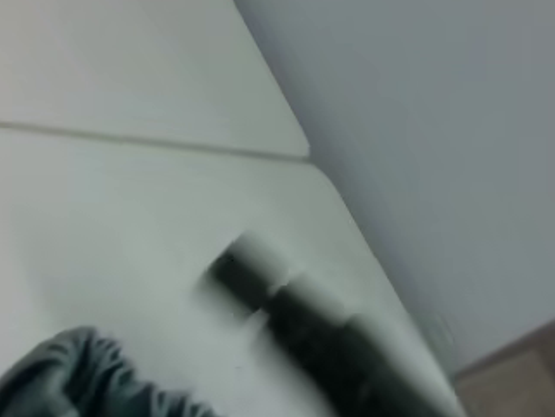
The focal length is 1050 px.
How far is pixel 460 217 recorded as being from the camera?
31.57 inches

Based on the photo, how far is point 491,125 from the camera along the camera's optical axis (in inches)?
31.12

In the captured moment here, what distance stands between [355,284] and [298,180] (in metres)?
0.09

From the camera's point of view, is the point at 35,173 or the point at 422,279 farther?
the point at 422,279

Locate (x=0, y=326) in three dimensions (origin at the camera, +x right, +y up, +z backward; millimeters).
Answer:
(-116, -49, -434)

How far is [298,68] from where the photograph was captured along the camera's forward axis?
2.848 feet

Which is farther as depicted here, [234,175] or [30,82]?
[234,175]

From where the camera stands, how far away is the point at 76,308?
1.582 feet

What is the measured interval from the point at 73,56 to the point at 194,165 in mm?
101

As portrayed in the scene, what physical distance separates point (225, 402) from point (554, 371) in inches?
103.14

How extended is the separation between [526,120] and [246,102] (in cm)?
20.2

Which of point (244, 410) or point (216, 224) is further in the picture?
point (216, 224)

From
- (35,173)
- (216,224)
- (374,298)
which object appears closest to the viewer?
(35,173)

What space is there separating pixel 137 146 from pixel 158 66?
0.333ft

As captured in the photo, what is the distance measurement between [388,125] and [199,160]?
0.21m

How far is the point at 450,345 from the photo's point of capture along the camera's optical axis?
807 mm

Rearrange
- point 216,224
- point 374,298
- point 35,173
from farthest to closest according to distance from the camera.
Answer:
point 374,298 > point 216,224 > point 35,173

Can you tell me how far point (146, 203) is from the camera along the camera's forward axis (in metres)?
0.59

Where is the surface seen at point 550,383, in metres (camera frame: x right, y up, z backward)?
(0.750, -0.483, -2.927)

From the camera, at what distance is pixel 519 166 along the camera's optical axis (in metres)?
0.78

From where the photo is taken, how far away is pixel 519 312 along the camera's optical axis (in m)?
0.78

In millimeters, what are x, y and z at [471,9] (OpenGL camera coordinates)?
(141, 144, -797)

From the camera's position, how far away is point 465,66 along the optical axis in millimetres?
800
